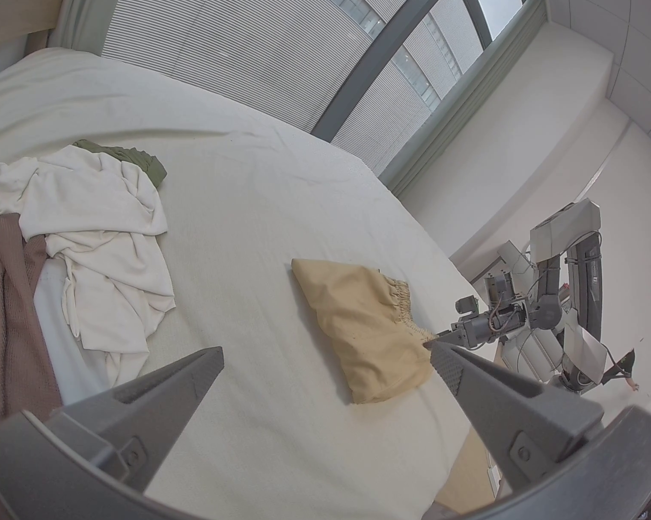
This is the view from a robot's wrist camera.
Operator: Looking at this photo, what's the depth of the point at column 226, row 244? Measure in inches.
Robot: 12.3
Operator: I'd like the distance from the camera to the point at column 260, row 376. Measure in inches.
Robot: 8.9
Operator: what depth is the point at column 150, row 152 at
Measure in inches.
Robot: 12.4
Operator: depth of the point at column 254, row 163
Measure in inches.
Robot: 20.5
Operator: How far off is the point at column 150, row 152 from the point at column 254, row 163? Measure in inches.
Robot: 10.1
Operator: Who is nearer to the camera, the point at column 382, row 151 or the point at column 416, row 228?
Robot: point at column 416, row 228
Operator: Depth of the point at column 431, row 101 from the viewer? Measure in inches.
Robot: 56.7
